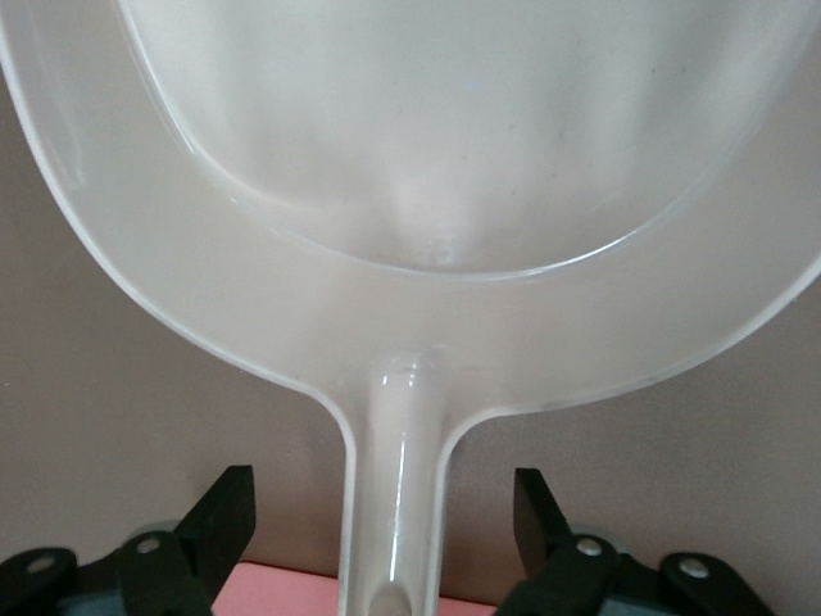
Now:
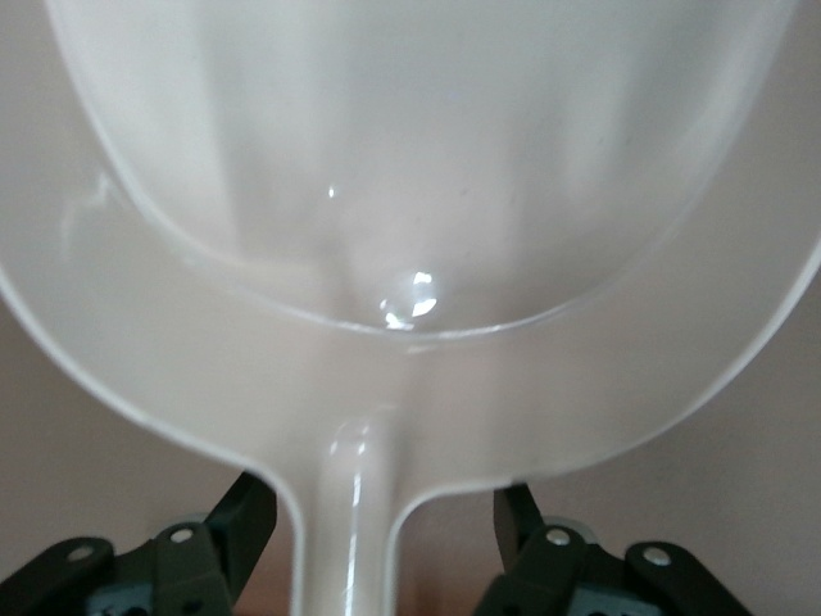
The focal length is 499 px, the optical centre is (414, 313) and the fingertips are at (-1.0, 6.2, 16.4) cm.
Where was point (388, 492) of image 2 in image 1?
[437, 418]
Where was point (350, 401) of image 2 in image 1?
[397, 335]
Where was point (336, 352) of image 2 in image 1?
[381, 291]
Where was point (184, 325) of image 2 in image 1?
[233, 259]
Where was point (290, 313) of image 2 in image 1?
[334, 254]
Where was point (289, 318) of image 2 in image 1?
[332, 259]
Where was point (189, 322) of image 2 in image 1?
[238, 257]
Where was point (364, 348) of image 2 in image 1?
[408, 288]
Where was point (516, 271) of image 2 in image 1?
[561, 210]
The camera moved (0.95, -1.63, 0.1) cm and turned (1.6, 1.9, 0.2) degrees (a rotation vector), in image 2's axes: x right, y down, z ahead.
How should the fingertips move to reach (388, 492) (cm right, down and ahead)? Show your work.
Match in image 1: (437, 418)
Lens distortion: small
Without the rotation = (437, 418) rotated by (-1.6, -1.9, -0.2) degrees = (421, 432)
Disparity in y = 432 - 492 = -60 px
Pixels from centre = 432 - 313 = 119 px
Depth = (focal length × move down - pixels from centre × move ahead) / disparity = (499 × (-1.63) - 119 × 0.1) / (-60) = (-813.37 - 11.9) / (-60) = -825.27 / (-60) = 13.8 cm
Right of the camera = (x - centre x) × depth / focal length = (388 - 414) × 13.8 / 499 = -0.7 cm
Down from the camera = (y - centre y) × depth / focal length = (492 - 313) × 13.8 / 499 = 5.0 cm
From the fingertips = (right, down, depth) - fingertips = (-0.7, 5.0, 13.8) - (-1.0, 6.2, 16.4) = (0.3, -1.2, -2.6) cm
Between the fingers? maybe
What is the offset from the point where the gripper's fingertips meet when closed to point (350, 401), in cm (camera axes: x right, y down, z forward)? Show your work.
Match in image 1: (397, 335)
Lens distortion: small
Without the rotation = (397, 335) rotated by (-1.6, -1.9, -0.2) degrees = (380, 349)
Disparity in y = 349 - 401 = -52 px
Pixels from centre = 349 - 313 = 36 px
Depth = (focal length × move down - pixels from centre × move ahead) / disparity = (499 × (-1.63) - 36 × 0.1) / (-52) = (-813.37 - 3.6) / (-52) = -816.97 / (-52) = 15.7 cm
Right of the camera = (x - centre x) × depth / focal length = (350 - 414) × 15.7 / 499 = -2.0 cm
Down from the camera = (y - centre y) × depth / focal length = (401 - 313) × 15.7 / 499 = 2.8 cm
From the fingertips = (right, down, depth) - fingertips = (-2.0, 2.8, 15.7) - (-1.0, 6.2, 16.4) = (-1.0, -3.4, -0.7) cm
Between the fingers? no
